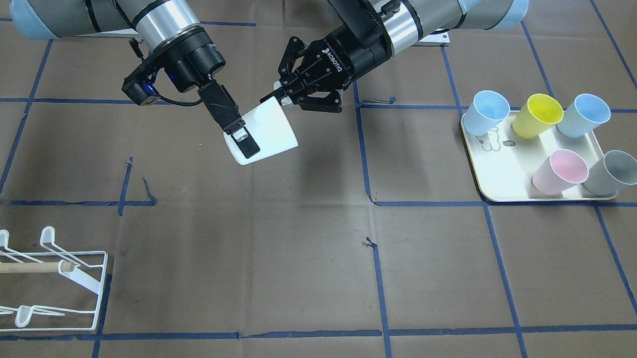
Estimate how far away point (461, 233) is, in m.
0.841
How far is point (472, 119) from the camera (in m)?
0.921
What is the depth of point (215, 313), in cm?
74.7
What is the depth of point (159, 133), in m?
0.922
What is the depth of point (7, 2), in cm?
109.0
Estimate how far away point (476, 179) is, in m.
0.898
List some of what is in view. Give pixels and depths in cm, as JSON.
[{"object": "grey cup", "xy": [616, 170], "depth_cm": 88.3}, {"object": "pink cup", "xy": [564, 168], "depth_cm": 88.1}, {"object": "yellow cup", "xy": [539, 113], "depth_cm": 94.0}]
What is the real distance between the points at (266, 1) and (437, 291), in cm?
80.1
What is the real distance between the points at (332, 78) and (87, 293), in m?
0.566
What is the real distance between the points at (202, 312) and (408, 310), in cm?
36.4
